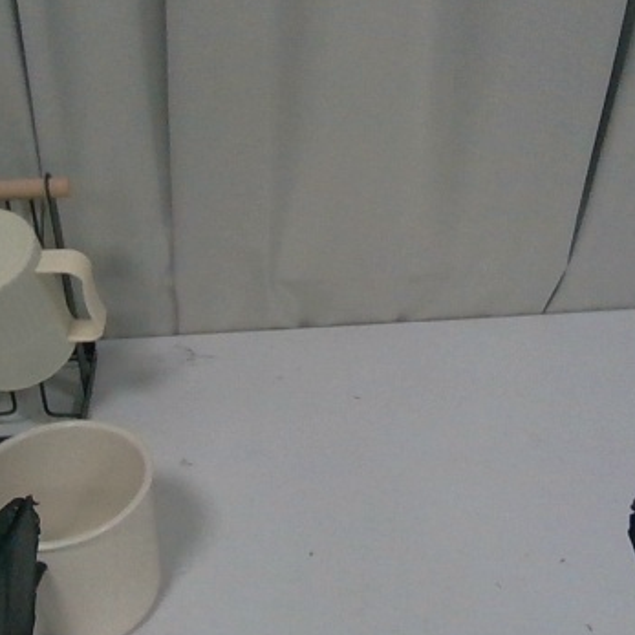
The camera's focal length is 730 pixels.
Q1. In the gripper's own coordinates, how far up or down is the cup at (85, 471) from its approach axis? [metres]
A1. 0.210 down

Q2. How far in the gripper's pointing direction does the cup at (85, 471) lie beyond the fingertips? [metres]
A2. 0.253

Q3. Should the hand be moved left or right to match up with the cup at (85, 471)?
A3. left

